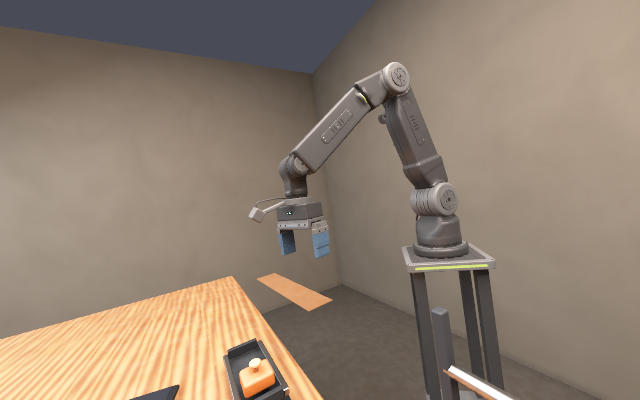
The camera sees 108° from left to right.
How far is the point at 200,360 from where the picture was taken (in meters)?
0.59

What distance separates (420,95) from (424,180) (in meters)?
1.35

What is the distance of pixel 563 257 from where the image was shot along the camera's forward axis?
1.13 metres

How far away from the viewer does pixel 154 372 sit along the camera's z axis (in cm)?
56.5

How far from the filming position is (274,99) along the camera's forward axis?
2.61m

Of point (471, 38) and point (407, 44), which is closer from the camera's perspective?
point (471, 38)

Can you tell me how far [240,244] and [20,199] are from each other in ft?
5.06

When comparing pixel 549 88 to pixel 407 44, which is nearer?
pixel 549 88

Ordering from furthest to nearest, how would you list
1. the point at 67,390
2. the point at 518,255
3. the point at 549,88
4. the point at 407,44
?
the point at 407,44, the point at 518,255, the point at 549,88, the point at 67,390

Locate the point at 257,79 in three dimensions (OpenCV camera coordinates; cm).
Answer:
(-67.1, -129.4, 252.4)

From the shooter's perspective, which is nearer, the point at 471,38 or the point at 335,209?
the point at 471,38

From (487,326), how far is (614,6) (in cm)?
133.3

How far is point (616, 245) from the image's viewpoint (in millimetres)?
980

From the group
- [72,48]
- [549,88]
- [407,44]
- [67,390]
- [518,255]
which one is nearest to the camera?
[67,390]

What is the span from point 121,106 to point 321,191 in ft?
6.56

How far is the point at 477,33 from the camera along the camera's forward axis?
1312mm

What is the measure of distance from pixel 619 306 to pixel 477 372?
0.88 metres

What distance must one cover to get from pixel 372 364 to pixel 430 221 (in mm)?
1326

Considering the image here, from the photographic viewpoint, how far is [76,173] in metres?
1.79

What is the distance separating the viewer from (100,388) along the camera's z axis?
536 millimetres

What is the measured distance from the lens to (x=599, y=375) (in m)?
1.07

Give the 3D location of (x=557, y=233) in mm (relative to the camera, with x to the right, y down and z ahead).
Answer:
(1145, 161, 1133)

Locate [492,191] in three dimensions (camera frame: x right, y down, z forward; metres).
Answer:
(0.990, -0.049, 1.349)
